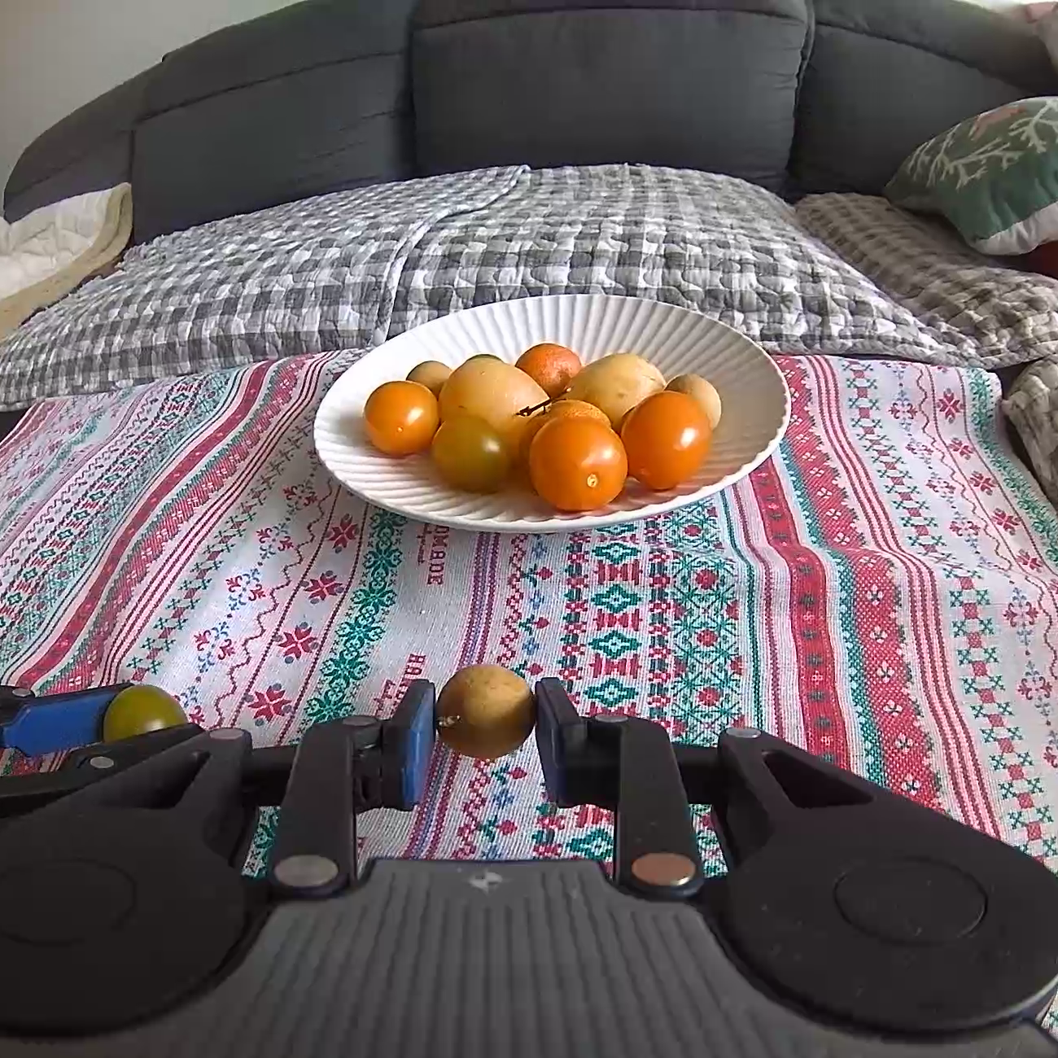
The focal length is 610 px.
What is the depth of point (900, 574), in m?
0.177
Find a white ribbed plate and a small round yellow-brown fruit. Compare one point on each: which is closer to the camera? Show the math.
White ribbed plate: pixel (660, 326), depth ≈ 29.8 cm
Small round yellow-brown fruit: pixel (487, 710), depth ≈ 12.8 cm
Comparison: 12.8 < 29.8
Closer: small round yellow-brown fruit
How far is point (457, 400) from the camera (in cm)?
24.3
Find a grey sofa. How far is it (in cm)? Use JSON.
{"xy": [611, 82], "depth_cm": 60.4}
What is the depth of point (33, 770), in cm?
17.4
